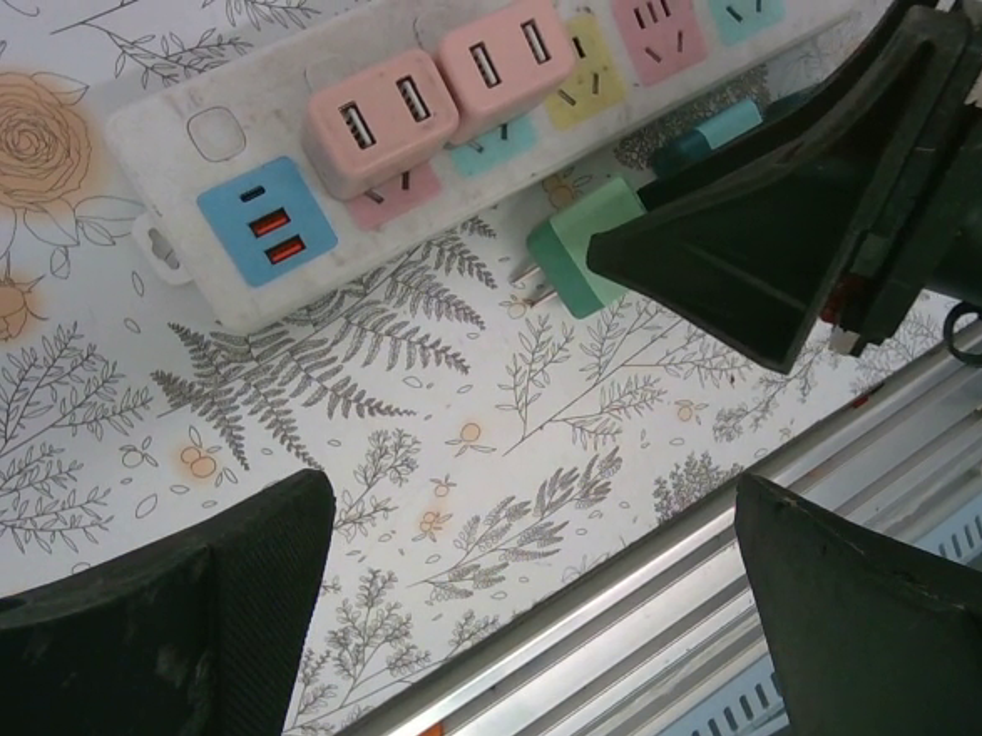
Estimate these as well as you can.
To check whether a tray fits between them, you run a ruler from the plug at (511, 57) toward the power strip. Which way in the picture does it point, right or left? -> left
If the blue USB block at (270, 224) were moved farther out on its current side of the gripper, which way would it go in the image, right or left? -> left
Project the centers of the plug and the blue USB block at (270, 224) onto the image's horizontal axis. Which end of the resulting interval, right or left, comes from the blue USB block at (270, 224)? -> left
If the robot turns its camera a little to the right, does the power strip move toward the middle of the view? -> no
